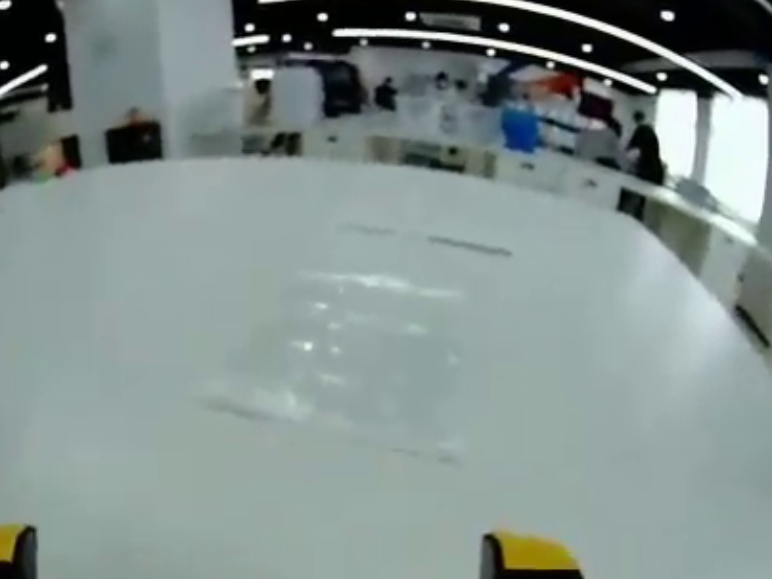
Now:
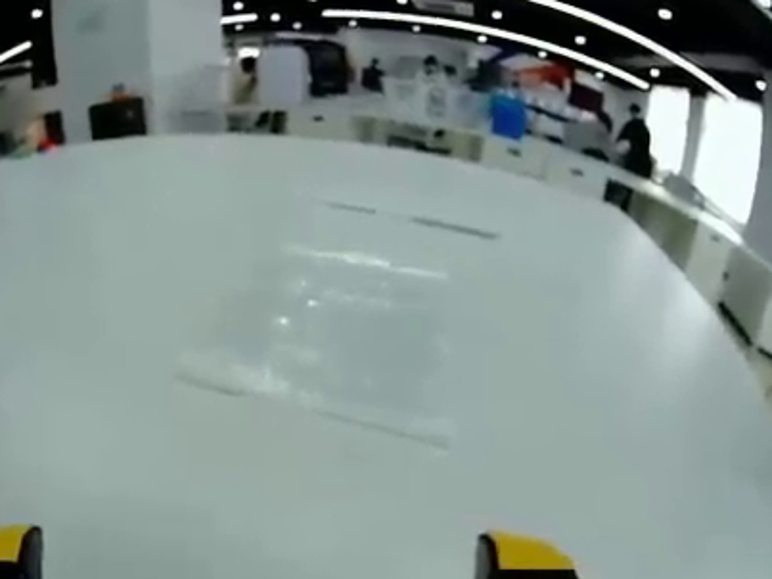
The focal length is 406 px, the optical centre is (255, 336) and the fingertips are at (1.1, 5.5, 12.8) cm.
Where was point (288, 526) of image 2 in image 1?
[301, 545]
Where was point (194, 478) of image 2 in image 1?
[209, 498]
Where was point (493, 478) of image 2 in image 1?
[503, 490]
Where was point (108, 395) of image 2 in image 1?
[125, 417]
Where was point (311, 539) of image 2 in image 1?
[323, 557]
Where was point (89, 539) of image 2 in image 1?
[98, 554]
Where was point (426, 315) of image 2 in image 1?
[442, 333]
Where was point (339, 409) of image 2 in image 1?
[355, 429]
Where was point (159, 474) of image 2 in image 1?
[174, 494]
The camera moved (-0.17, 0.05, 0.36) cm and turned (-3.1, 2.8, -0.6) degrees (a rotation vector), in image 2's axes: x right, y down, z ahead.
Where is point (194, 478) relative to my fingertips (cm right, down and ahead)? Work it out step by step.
Same point in image 1: (209, 498)
Lens distortion: small
Corrected for the turn = (209, 498) rotated by (3.1, -2.8, 0.6) degrees = (188, 473)
Parallax in x = 188 - 194 = -6 px, too small to triangulate
Depth by eye ≈ 19.7 cm
Right of the camera ≈ -3.1 cm
Down from the camera ≈ 7.2 cm
From the fingertips = (right, down, depth) - fingertips = (-3.1, 7.2, 19.7) - (1.1, 5.5, 12.8) = (-4.2, 1.7, 6.9) cm
Would the fingertips close on that exact spot? no
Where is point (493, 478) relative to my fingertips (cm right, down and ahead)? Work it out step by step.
Same point in image 1: (503, 490)
Lens distortion: too large to triangulate
Depth by eye ≈ 18.4 cm
Right of the camera ≈ 13.0 cm
Down from the camera ≈ 7.7 cm
From the fingertips = (right, down, depth) - fingertips = (13.0, 7.7, 18.4) - (1.1, 5.5, 12.8) = (11.9, 2.2, 5.6) cm
Would the fingertips close on that exact spot? no
